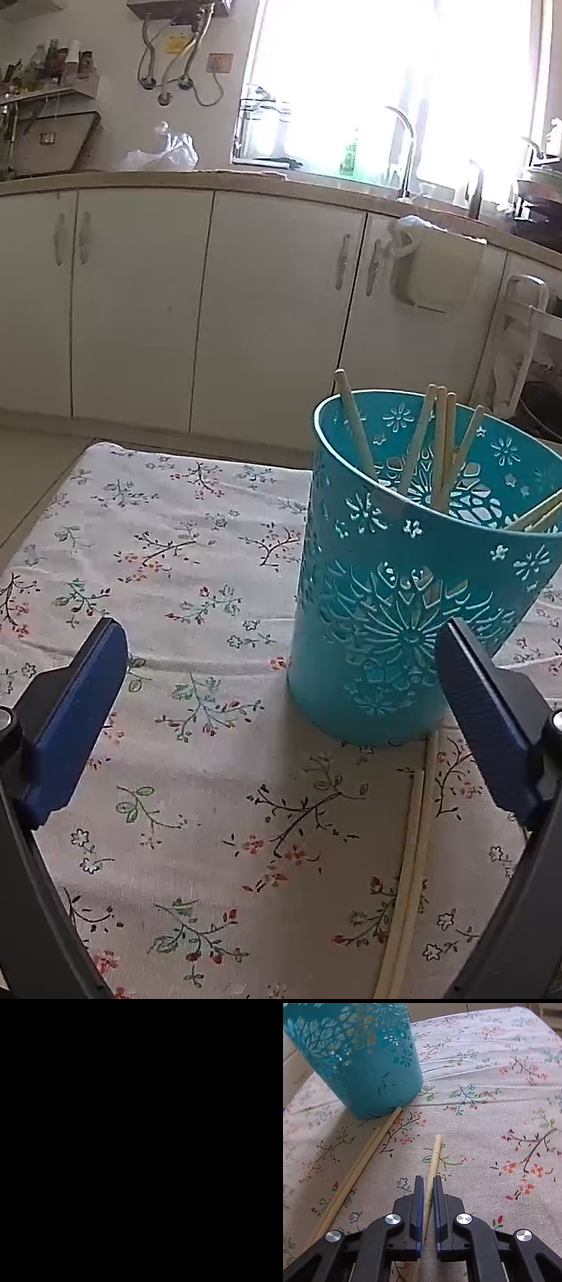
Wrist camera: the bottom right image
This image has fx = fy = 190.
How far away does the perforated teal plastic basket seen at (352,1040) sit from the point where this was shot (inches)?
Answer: around 5.1 inches
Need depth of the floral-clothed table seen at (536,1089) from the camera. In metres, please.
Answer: around 0.156 metres
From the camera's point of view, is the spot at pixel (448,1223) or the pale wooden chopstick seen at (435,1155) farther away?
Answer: the pale wooden chopstick seen at (435,1155)
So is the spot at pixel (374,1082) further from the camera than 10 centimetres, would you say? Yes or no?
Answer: yes
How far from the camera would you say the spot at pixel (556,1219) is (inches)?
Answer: around 3.5 inches
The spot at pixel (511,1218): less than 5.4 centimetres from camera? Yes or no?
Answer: no
